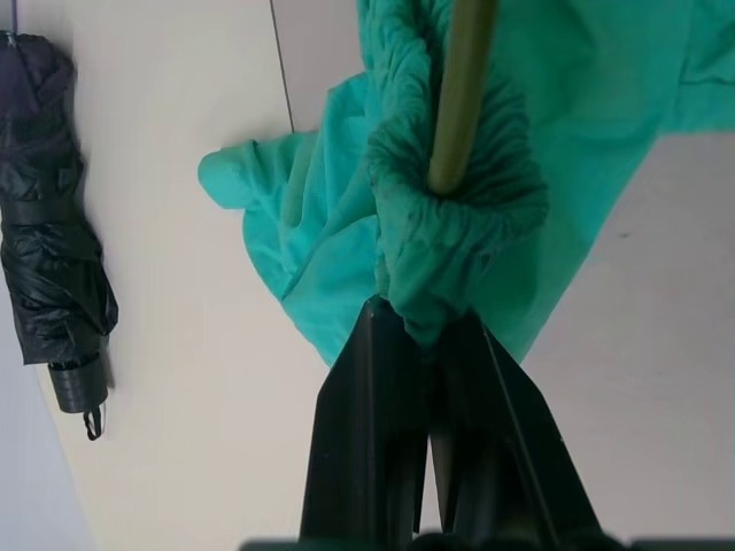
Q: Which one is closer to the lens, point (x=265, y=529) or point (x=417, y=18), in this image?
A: point (x=417, y=18)
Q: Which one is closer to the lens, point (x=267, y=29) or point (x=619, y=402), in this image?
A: point (x=619, y=402)
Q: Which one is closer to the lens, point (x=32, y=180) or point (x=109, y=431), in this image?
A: point (x=32, y=180)
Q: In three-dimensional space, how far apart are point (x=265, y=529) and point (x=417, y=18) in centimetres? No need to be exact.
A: 40
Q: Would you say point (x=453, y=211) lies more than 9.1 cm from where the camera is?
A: No.
